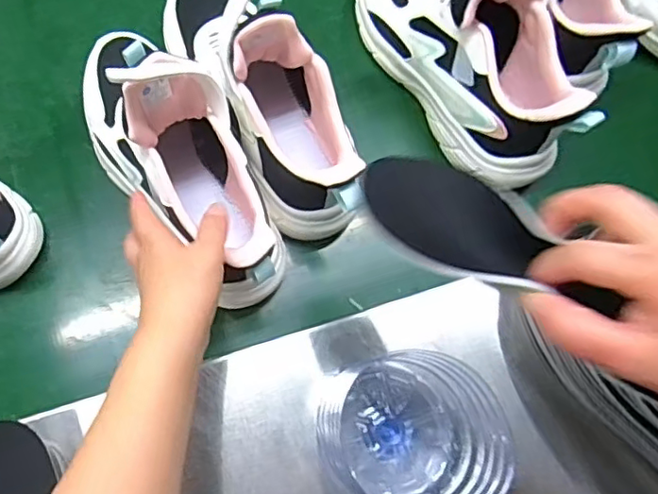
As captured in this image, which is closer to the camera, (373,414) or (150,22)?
(373,414)

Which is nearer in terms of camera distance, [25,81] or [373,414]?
[373,414]

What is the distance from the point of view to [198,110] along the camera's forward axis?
17.26 inches

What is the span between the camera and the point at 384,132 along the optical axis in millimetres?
578

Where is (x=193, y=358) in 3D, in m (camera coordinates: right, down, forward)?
(-0.079, 0.064, 0.336)

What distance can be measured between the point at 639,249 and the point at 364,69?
355 millimetres

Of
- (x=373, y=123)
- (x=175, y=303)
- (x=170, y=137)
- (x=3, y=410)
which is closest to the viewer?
(x=175, y=303)

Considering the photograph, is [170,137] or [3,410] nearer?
[3,410]

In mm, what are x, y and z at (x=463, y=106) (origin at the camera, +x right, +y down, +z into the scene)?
(108, -120, 527)

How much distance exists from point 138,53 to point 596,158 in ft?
1.42

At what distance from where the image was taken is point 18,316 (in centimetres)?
47.4

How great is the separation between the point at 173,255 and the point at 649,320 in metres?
0.24

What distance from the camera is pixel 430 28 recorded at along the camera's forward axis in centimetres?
53.5

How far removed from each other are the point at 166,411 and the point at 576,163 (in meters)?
0.46

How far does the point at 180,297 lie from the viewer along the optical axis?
343mm

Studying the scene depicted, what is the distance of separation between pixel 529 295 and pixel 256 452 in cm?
23.9

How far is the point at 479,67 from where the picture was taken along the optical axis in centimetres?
50.1

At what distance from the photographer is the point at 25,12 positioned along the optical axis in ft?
1.79

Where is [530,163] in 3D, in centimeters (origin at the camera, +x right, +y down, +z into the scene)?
(15.9, -7.1, 53.4)

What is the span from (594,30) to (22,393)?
55.5 cm

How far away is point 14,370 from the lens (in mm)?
464

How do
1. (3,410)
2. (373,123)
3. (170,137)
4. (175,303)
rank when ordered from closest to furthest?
(175,303), (3,410), (170,137), (373,123)

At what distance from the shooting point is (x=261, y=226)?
427 millimetres
